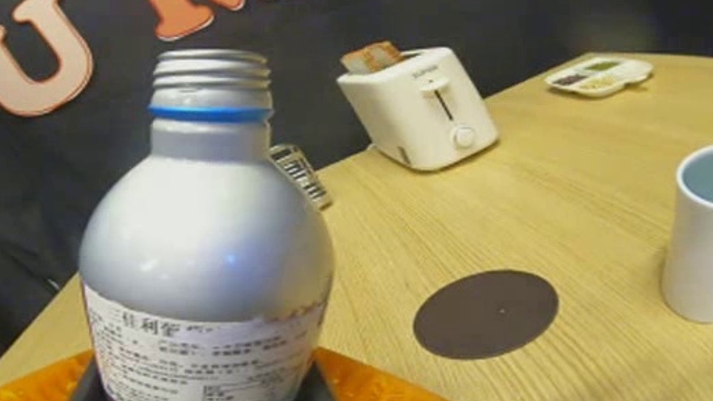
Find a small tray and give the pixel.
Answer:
(598, 74)

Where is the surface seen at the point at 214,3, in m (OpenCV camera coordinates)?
(-0.255, -0.460, 0.794)

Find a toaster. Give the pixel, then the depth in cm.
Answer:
(423, 104), 53.5 cm

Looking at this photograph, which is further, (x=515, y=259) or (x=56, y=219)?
(x=56, y=219)

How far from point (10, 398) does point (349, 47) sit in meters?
0.88

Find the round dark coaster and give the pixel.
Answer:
(486, 314)

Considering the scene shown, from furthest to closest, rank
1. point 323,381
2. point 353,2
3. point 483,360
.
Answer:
point 353,2 → point 483,360 → point 323,381

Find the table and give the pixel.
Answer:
[587,193]

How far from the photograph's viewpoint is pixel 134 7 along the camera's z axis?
30.32 inches

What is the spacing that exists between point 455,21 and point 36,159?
102.7cm

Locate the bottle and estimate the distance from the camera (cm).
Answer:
(205, 288), 8.7 cm

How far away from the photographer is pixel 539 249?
35.6 centimetres

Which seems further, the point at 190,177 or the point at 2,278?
the point at 2,278

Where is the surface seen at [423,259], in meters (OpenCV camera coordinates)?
(0.064, 0.060, 0.412)

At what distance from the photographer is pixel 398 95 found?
532mm

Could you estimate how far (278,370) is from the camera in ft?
0.35

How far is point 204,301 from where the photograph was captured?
8.7 centimetres

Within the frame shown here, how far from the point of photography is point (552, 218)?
0.39m

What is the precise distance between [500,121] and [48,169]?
0.98 meters

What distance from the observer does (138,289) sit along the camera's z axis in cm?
8.5

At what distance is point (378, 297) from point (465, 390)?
144mm

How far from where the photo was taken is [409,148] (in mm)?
575
